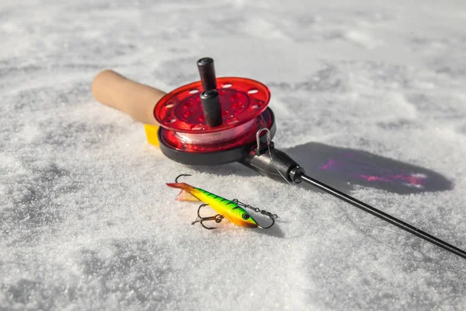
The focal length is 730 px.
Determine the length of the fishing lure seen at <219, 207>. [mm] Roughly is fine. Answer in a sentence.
In the real world, the longest dimension of the fishing lure seen at <219, 207> is about 56 millimeters.
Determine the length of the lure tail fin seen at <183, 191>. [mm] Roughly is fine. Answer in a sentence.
In the real world, the longest dimension of the lure tail fin seen at <183, 191> is about 17 millimeters.
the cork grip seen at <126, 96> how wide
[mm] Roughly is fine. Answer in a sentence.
The estimated width of the cork grip seen at <126, 96> is 20 millimeters.
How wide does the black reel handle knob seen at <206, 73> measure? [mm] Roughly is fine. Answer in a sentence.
The black reel handle knob seen at <206, 73> is approximately 8 millimeters in width.
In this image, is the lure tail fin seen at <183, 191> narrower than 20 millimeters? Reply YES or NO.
YES
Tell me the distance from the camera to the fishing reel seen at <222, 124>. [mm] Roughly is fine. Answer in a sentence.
The fishing reel seen at <222, 124> has a depth from the camera of 387 millimeters.
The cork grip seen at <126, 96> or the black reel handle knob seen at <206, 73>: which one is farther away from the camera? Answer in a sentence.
Given the cork grip seen at <126, 96> and the black reel handle knob seen at <206, 73>, the farther one from the lens is the cork grip.
